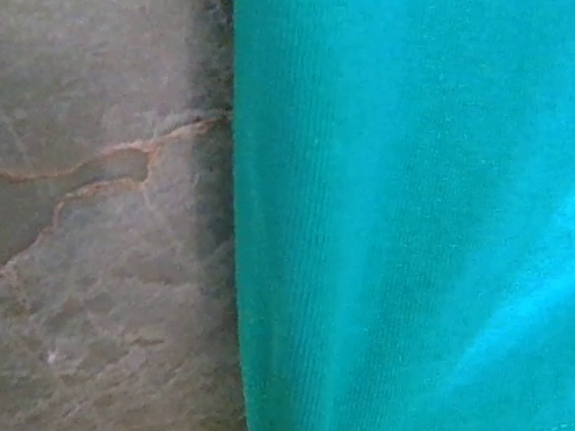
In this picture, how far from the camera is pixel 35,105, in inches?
Estimated at 3.0 inches.
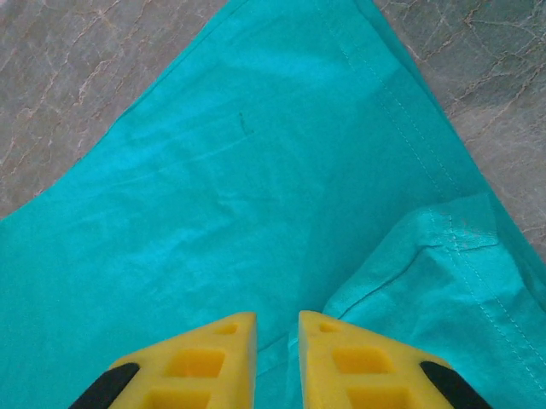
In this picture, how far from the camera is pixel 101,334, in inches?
Estimated at 9.1 inches.
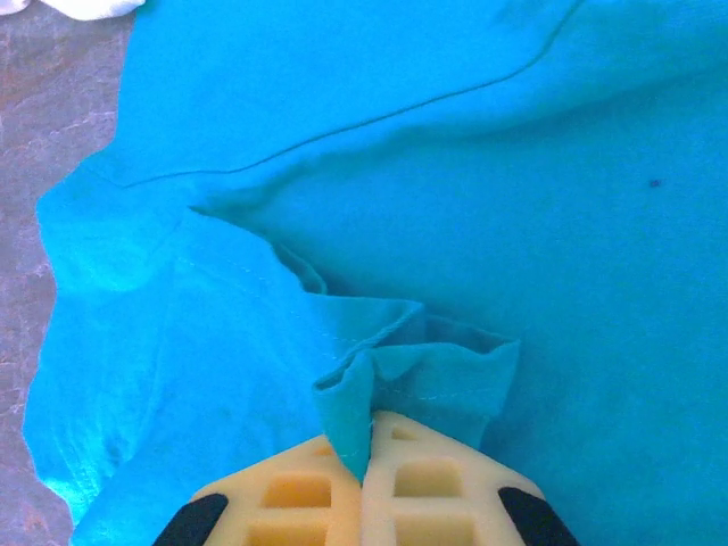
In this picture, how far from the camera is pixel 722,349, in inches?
Estimated at 3.8 inches.
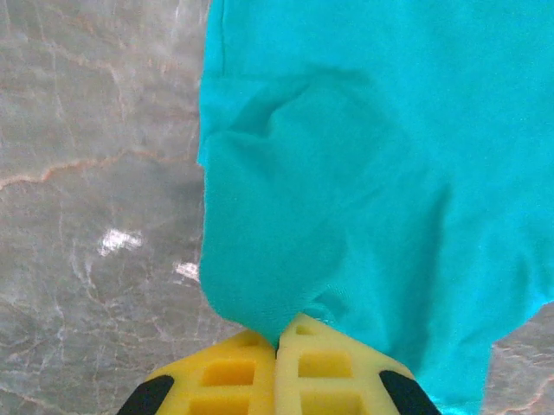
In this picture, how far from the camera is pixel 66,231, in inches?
Estimated at 5.3 inches.
